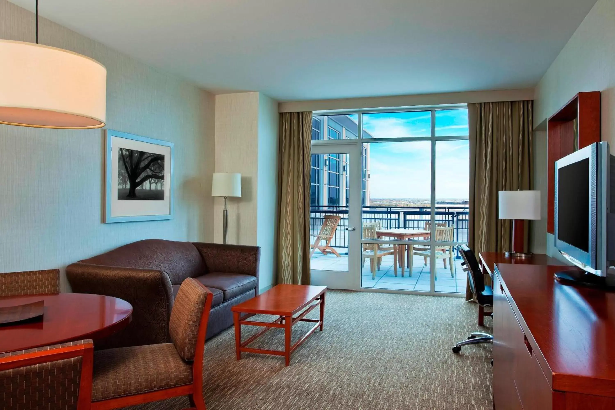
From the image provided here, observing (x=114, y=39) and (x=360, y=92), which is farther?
(x=360, y=92)

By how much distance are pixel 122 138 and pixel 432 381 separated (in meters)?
3.35

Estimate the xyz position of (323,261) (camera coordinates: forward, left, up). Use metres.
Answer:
(6.16, -0.23, -0.82)

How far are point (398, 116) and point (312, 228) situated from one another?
6.40ft

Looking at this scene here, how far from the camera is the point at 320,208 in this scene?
614 centimetres

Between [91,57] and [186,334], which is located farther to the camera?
[91,57]

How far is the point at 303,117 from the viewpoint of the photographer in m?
6.06

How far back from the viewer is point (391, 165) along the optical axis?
5902 mm

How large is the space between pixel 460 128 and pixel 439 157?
0.46 meters

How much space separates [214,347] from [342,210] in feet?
9.83

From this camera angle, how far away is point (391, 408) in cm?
259

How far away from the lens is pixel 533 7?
2988 mm

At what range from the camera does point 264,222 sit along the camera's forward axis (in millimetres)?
5688

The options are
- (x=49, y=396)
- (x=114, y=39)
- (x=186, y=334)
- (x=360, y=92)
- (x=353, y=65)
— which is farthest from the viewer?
(x=360, y=92)

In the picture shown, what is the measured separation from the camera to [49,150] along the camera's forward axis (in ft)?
10.7

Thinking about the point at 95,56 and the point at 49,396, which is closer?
the point at 49,396

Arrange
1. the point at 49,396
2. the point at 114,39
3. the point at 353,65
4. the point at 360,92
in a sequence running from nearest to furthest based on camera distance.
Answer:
the point at 49,396 < the point at 114,39 < the point at 353,65 < the point at 360,92

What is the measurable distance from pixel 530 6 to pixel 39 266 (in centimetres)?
400

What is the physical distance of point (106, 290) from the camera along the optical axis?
10.2 feet

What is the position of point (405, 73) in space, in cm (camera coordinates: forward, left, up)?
(457, -104, 140)

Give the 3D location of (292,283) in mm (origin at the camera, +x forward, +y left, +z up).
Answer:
(5883, 207, -1084)

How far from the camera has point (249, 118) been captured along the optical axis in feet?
17.9

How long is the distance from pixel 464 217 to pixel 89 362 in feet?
16.4
